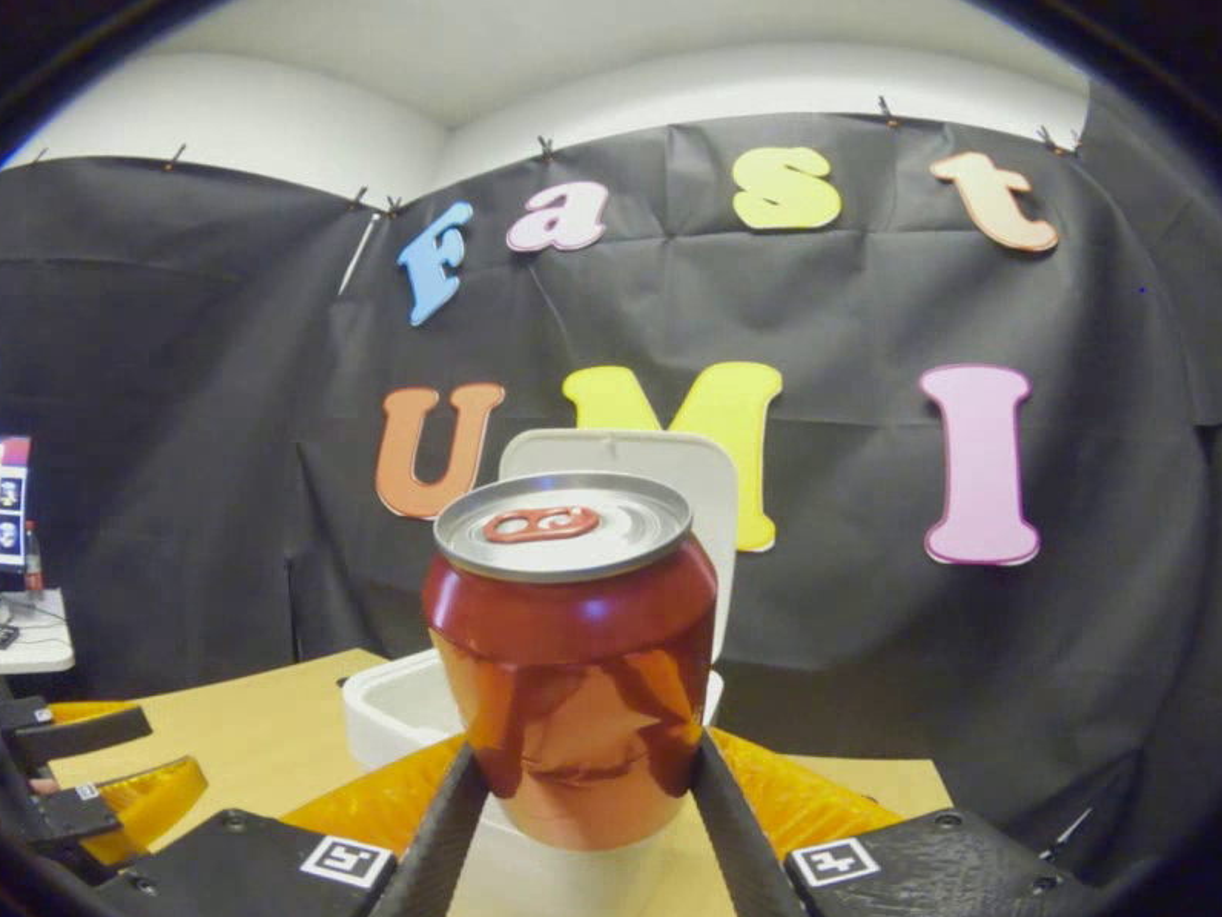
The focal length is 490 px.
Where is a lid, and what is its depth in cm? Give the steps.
Location: (573, 524)
Edge pixels: (437, 541), (692, 512)
Size in pixels = √((692 − 437)² + (541 − 512)²) = 257 px
Actual size ≈ 5.1 cm
Distance from the camera = focal length × actual size / size in pixels = 490 × 5.1 / 257 = 9.7 cm
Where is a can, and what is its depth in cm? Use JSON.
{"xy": [567, 598], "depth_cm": 8.3}
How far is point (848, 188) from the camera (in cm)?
56.2
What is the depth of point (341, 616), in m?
1.030
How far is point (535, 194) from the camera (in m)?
0.868
